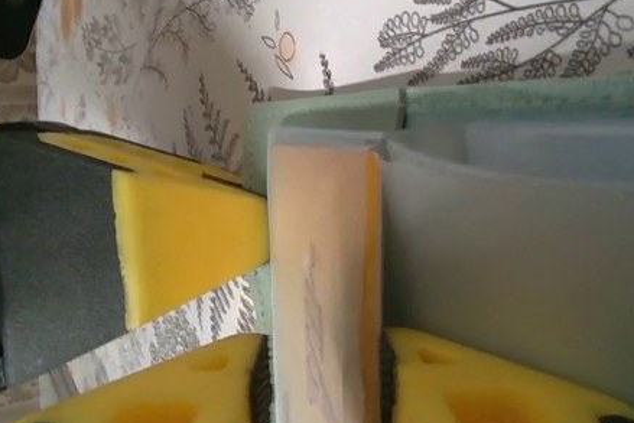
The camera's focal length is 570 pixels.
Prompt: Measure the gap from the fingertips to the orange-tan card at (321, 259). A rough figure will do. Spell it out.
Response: two centimetres

